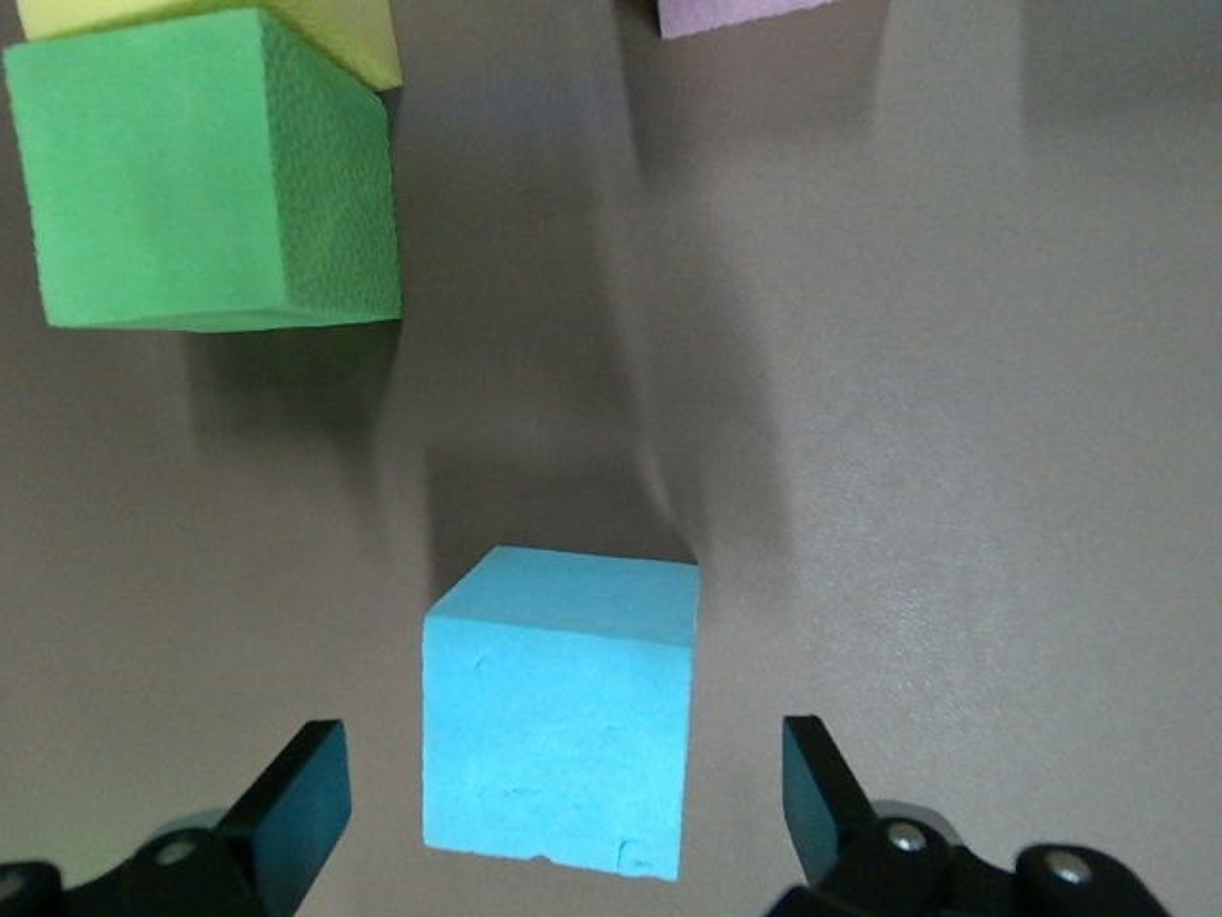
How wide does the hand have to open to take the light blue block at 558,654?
Close to 6.1 cm.
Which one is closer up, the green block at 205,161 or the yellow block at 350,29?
The nearer one is the green block.
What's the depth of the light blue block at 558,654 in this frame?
About 16.6 cm.
